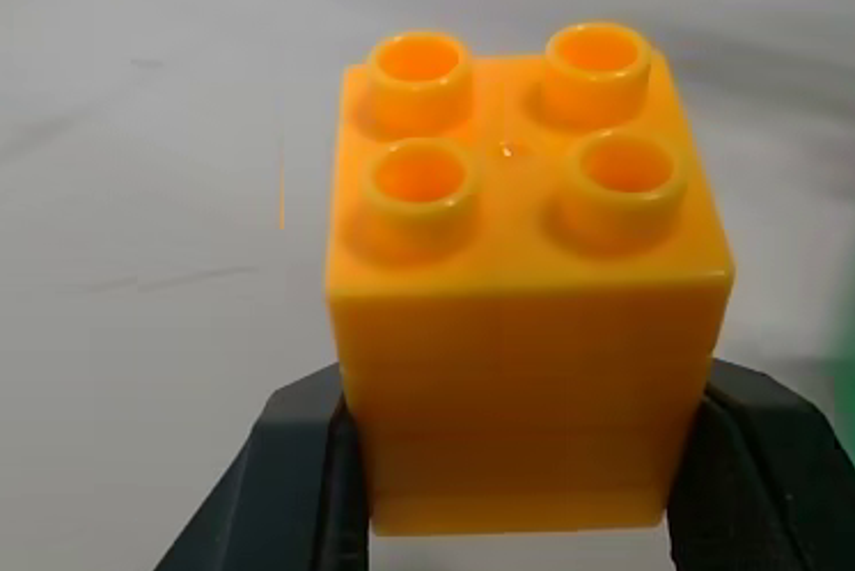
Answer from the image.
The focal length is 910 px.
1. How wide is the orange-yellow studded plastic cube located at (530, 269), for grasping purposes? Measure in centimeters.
Around 3.2 cm, I'd say.
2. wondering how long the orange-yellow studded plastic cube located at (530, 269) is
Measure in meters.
0.048 m or so.
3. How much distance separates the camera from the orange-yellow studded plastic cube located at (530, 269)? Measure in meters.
0.072 m.
